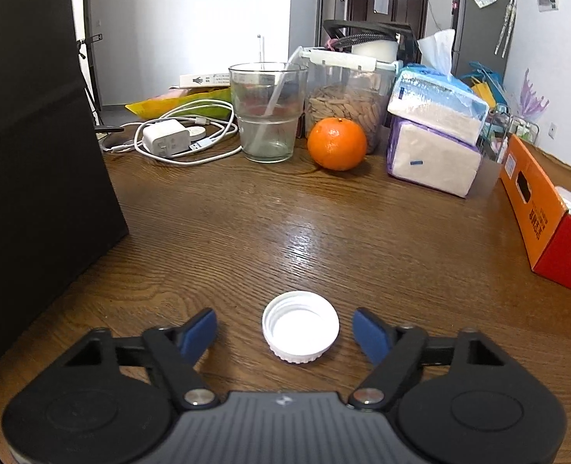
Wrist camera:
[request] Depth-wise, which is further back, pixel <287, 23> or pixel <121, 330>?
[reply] pixel <287, 23>
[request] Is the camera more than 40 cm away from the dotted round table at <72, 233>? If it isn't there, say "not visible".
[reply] not visible
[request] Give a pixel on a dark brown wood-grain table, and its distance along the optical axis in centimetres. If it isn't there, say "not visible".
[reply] <325, 223>, 23.7 cm
